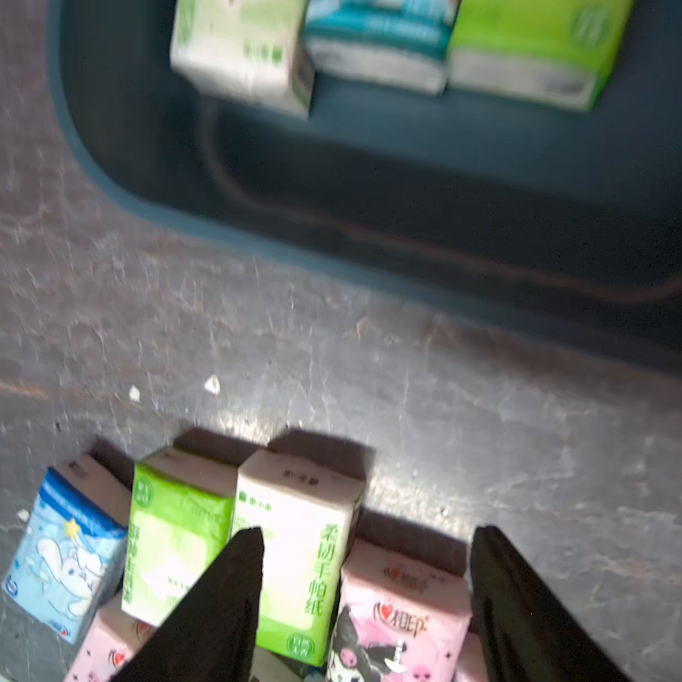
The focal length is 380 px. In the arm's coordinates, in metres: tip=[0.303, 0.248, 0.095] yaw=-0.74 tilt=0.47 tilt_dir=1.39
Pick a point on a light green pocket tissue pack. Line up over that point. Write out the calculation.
Light green pocket tissue pack: at (184, 486)
Spot straight below the gripper: (410, 440)
Offset right in the picture ≈ -0.097 m
Offset up in the picture ≈ -0.021 m
Picture right, in the arm's axes = (cos(yaw), sin(yaw)) = (cos(-0.74), sin(-0.74)) = (0.738, -0.674)
Picture up, in the arm's axes = (-sin(yaw), cos(yaw)) = (0.674, 0.738)
Move = offset right × picture right + offset up × picture up = -0.097 × (0.738, -0.674) + (-0.021) × (0.674, 0.738) = (-0.086, 0.050) m
Target = tip + move = (0.303, 0.248) + (-0.086, 0.050) = (0.217, 0.298) m
Length of the move = √((-0.086)² + 0.050²) = 0.099 m
Lined up before the move (within 0.02 m)? 0.099 ≥ 0.02, so no
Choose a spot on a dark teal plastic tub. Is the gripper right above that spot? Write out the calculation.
Dark teal plastic tub: at (681, 231)
Spot straight below the gripper: (410, 440)
Offset right in the picture ≈ 0.099 m
Offset up in the picture ≈ 0.083 m
Picture right, in the arm's axes = (cos(yaw), sin(yaw)) = (cos(-0.74), sin(-0.74)) = (0.738, -0.674)
Picture up, in the arm's axes = (-sin(yaw), cos(yaw)) = (0.674, 0.738)
Move = offset right × picture right + offset up × picture up = 0.099 × (0.738, -0.674) + 0.083 × (0.674, 0.738) = (0.129, -0.005) m
Target = tip + move = (0.303, 0.248) + (0.129, -0.005) = (0.432, 0.243) m
Length of the move = √(0.129² + (-0.005)²) = 0.129 m
Lined up (within 0.02 m)? 0.129 ≥ 0.02, so no
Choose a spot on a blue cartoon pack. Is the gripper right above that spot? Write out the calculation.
Blue cartoon pack: at (63, 574)
Spot straight below the gripper: (410, 440)
Offset right in the picture ≈ -0.168 m
Offset up in the picture ≈ -0.071 m
Picture right, in the arm's axes = (cos(yaw), sin(yaw)) = (cos(-0.74), sin(-0.74)) = (0.738, -0.674)
Picture up, in the arm's axes = (-sin(yaw), cos(yaw)) = (0.674, 0.738)
Move = offset right × picture right + offset up × picture up = -0.168 × (0.738, -0.674) + (-0.071) × (0.674, 0.738) = (-0.172, 0.061) m
Target = tip + move = (0.303, 0.248) + (-0.172, 0.061) = (0.131, 0.309) m
Length of the move = √((-0.172)² + 0.061²) = 0.182 m
Lined up (within 0.02 m)? 0.182 ≥ 0.02, so no
